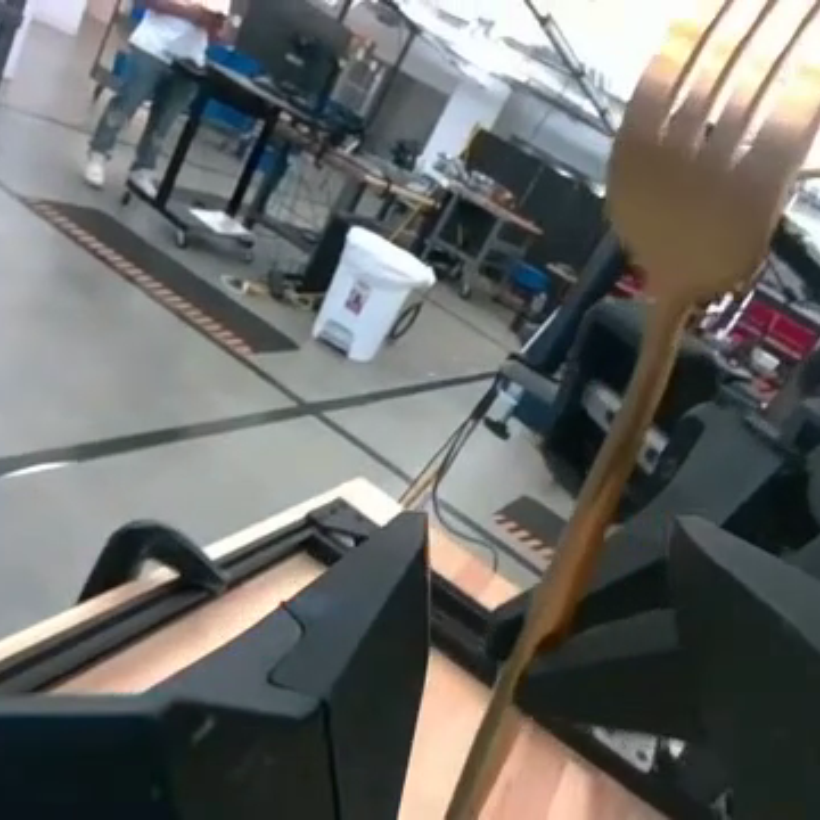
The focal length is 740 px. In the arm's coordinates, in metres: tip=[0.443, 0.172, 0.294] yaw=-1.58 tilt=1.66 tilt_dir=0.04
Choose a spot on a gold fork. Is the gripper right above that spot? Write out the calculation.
Gold fork: at (730, 103)
Spot straight below the gripper: (552, 546)
Error right in the image ≈ -0.012 m (measured parallel to the ground, though from here the point appears right of the landing spot)
Error up in the image ≈ -0.005 m (measured parallel to the ground, though from here the point appears above the landing spot)
Image right, in the arm's axes = (cos(yaw), sin(yaw)) = (cos(-1.58), sin(-1.58)) = (-0.009, -1.000)
Image up, in the arm's axes = (-sin(yaw), cos(yaw)) = (1.000, -0.009)
Move = error right × image right + error up × image up = -0.012 × (-0.009, -1.000) + (-0.005) × (1.000, -0.009) = (-0.005, 0.012) m
Goal = tip + move = (0.443, 0.172) + (-0.005, 0.012) = (0.438, 0.184) m
Distance to move = √((-0.005)² + 0.012²) = 0.013 m
Lined up (within 0.02 m)? 0.013 < 0.02, so yes
